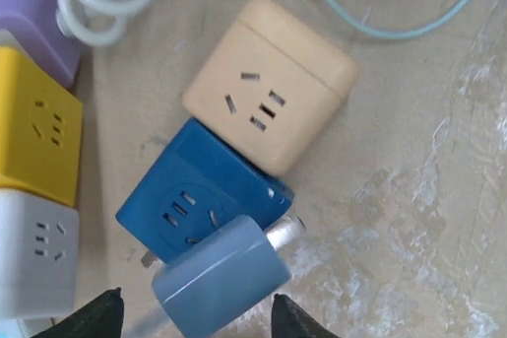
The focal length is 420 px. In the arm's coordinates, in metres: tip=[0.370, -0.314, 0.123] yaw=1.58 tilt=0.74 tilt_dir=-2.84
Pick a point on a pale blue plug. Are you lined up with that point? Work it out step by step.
Pale blue plug: at (220, 278)
Going straight down, the gripper lands at: (197, 301)
Error right in the image ~ 0.008 m
Error up in the image ~ 0.009 m
Image right, in the arm's axes = (cos(yaw), sin(yaw)) = (cos(1.58), sin(1.58)) = (-0.009, 1.000)
Image up, in the arm's axes = (-sin(yaw), cos(yaw)) = (-1.000, -0.009)
Move = error right * image right + error up * image up = 0.008 * (-0.009, 1.000) + 0.009 * (-1.000, -0.009) = (-0.009, 0.008) m
Target = tip + move = (0.370, -0.314) + (-0.009, 0.008) = (0.361, -0.306) m
Distance to move = sqrt((-0.009)**2 + 0.008**2) = 0.012 m
Lined up (within 0.02 m)? 0.012 < 0.02, so yes
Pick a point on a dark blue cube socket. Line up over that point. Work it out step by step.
Dark blue cube socket: at (195, 204)
Going straight down, the gripper lands at: (197, 301)
Error right in the image ~ -0.014 m
Error up in the image ~ 0.031 m
Image right, in the arm's axes = (cos(yaw), sin(yaw)) = (cos(1.58), sin(1.58)) = (-0.009, 1.000)
Image up, in the arm's axes = (-sin(yaw), cos(yaw)) = (-1.000, -0.009)
Move = error right * image right + error up * image up = -0.014 * (-0.009, 1.000) + 0.031 * (-1.000, -0.009) = (-0.031, -0.014) m
Target = tip + move = (0.370, -0.314) + (-0.031, -0.014) = (0.339, -0.328) m
Distance to move = sqrt((-0.031)**2 + (-0.014)**2) = 0.034 m
Lined up already (within 0.02 m)? 0.034 >= 0.02, so no
